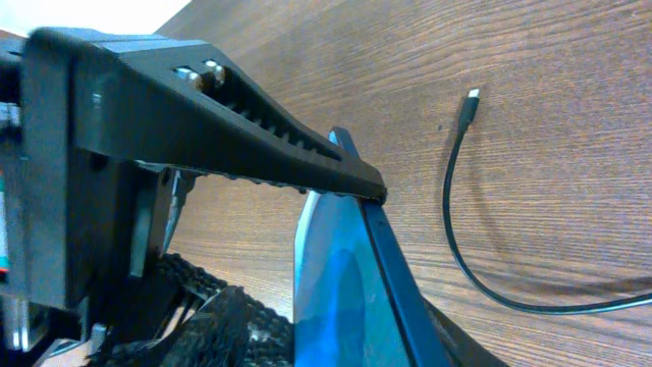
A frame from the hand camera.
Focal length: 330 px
range to the spot at pixel (421,85):
10.4 inches.
range to the spot at pixel (180,62):
3.3 inches.
range to the spot at pixel (634,144):
7.0 inches.
range to the spot at pixel (265,252):
14.3 inches.
range to the spot at pixel (201,346):
2.6 inches.
range to the spot at pixel (149,256):
5.6 inches.
dist the spot at pixel (180,62) to the spot at pixel (149,256):
3.7 inches.
camera range to the spot at pixel (488,210):
8.7 inches.
